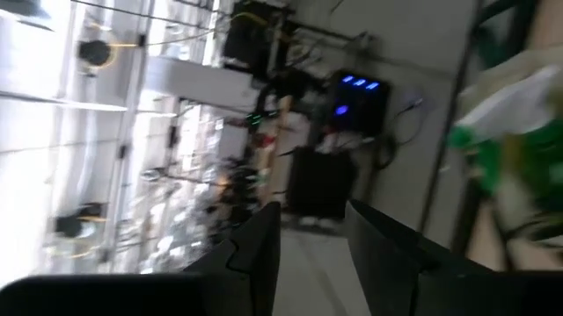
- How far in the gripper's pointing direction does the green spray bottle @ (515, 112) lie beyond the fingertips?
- 4.7 inches
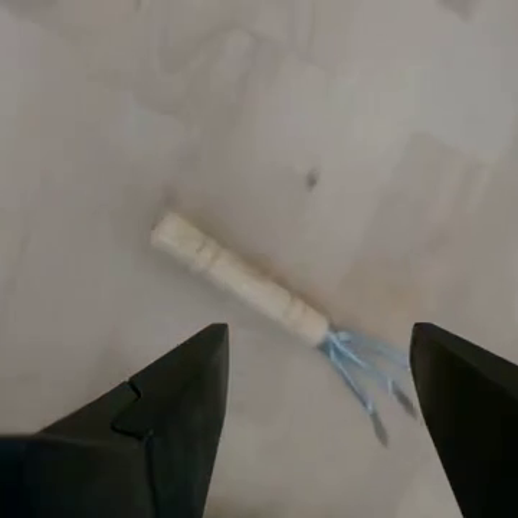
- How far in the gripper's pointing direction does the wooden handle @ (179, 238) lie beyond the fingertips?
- 4.2 inches
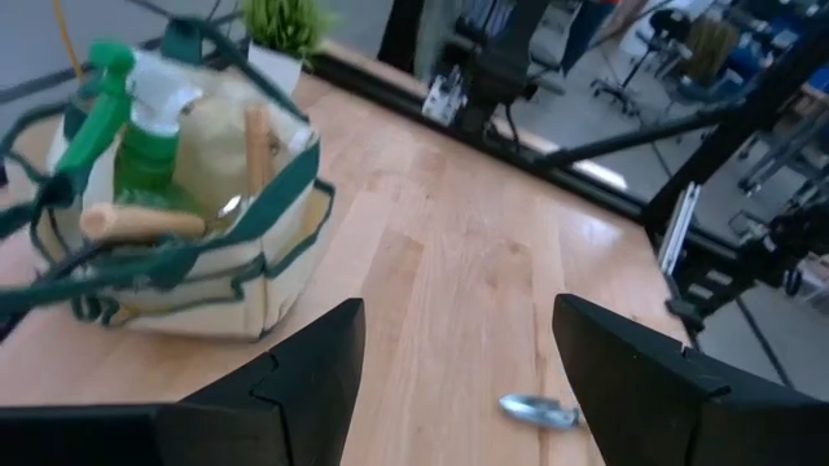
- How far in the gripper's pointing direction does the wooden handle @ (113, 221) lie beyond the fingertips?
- 3.0 inches
